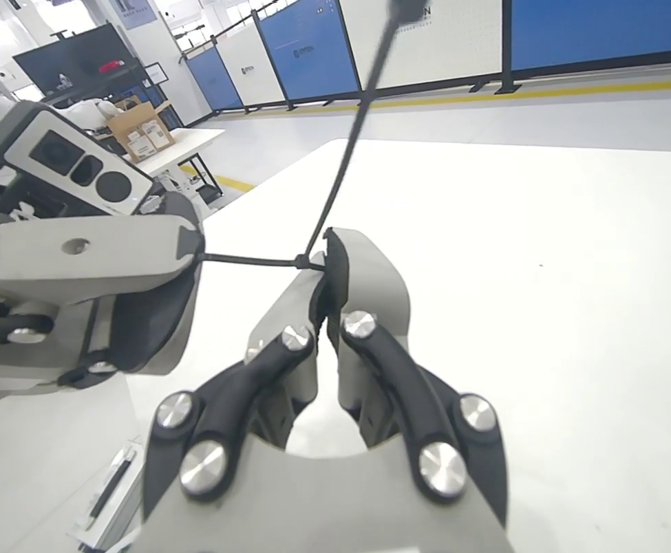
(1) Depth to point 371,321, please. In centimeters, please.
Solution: 8.7 cm
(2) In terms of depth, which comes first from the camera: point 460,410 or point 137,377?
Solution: point 460,410
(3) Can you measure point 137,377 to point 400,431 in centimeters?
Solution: 39.3 cm
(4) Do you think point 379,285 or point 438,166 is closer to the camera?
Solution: point 379,285
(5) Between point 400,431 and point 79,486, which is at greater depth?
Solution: point 79,486
